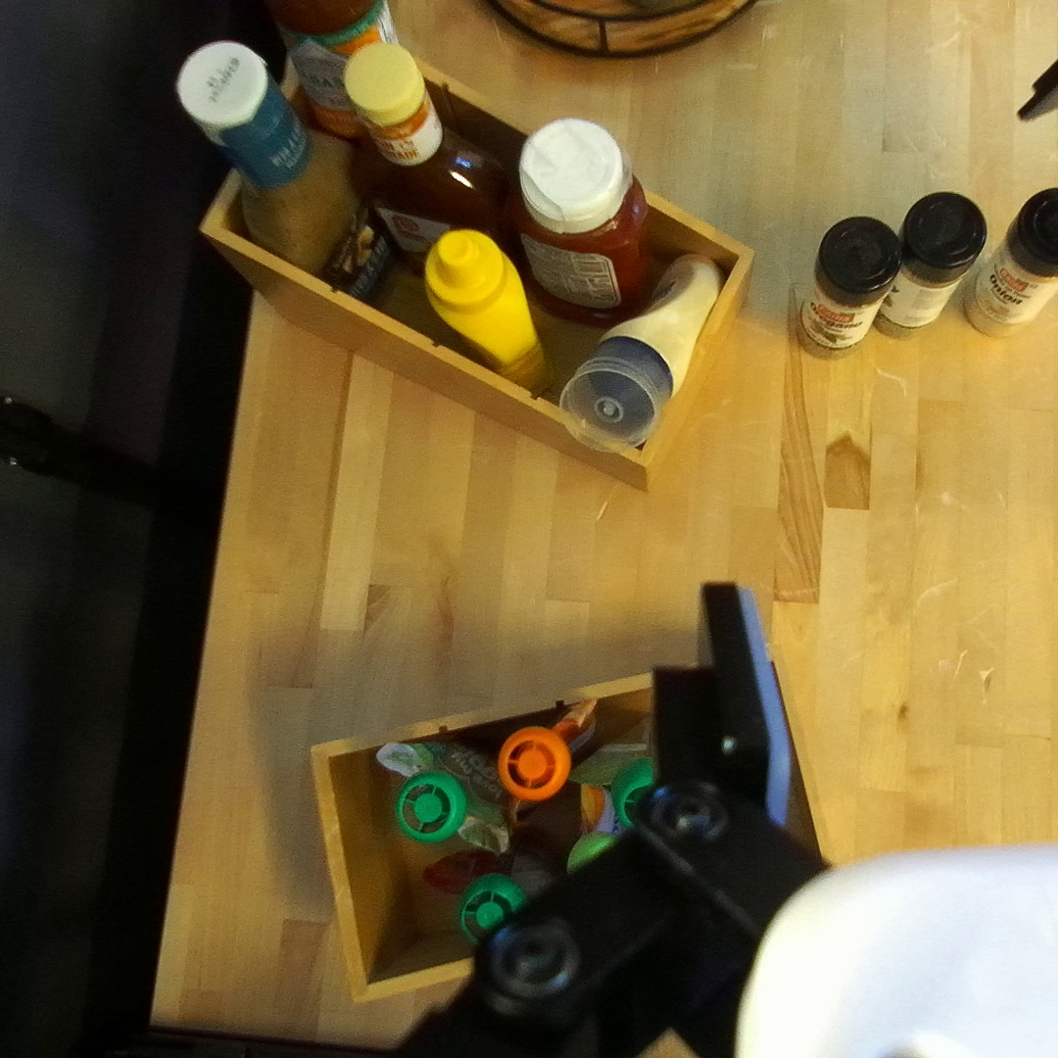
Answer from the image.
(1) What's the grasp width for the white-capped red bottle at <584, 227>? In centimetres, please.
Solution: Best guess: 6.8 centimetres.
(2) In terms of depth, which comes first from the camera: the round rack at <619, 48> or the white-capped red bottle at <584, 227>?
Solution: That's the white-capped red bottle.
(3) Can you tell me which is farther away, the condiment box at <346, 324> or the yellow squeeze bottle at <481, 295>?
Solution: The condiment box, by depth.
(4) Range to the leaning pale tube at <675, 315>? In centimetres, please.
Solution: Somewhere near 56.8 centimetres.
